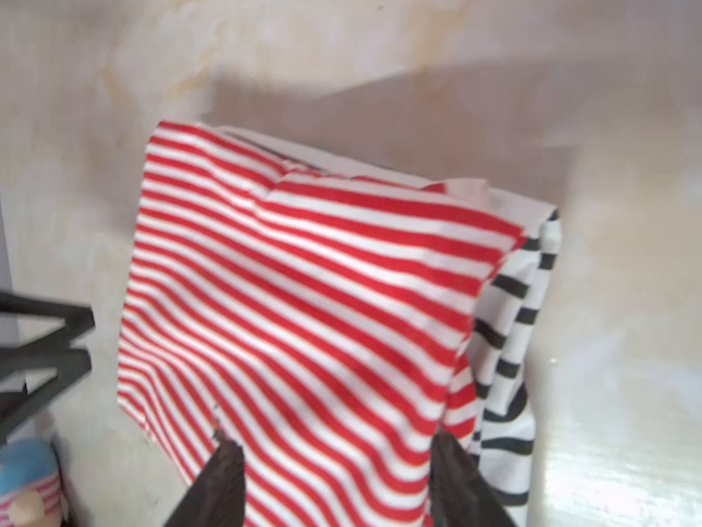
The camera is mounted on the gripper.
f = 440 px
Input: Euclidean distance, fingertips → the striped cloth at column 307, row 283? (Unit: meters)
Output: 0.09 m
